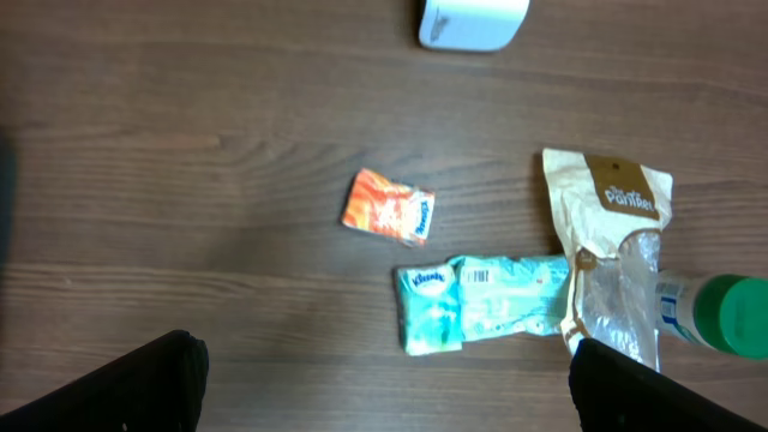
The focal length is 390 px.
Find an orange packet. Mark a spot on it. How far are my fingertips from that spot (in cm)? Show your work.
Where the fingertips would meet: pixel (382, 355), depth ≈ 9.5 cm
Orange packet: pixel (390, 208), depth ≈ 33.7 cm
Forward = object depth − fingertip depth = 33.7 − 9.5 = 24.2 cm
Right of the fingertips ≈ 0.5 cm
Down from the fingertips ≈ -4.2 cm
Distance = √(forward² + right² + down²) = √(24.2² + 0.5² + (-4.2)²) = 24.6 cm
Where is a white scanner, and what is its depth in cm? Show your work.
Pixel: (465, 24)
Opposite edges: (421, 25), (519, 25)
Size in the image = 519 − 421 = 98 px
Actual size ≈ 8.7 cm
Depth = focal length × actual size / size in the image = 390 × 8.7 / 98 = 34.6 cm
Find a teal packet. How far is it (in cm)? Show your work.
Pixel: (430, 307)
Opposite edges: (426, 268), (433, 352)
Size in the image = √((433 − 426)² + (352 − 268)²) = 84 px
Actual size ≈ 7.3 cm
Depth = focal length × actual size / size in the image = 390 × 7.3 / 84 = 33.9 cm
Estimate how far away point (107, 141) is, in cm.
34.2
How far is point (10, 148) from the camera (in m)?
0.333
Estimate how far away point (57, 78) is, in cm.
34.1
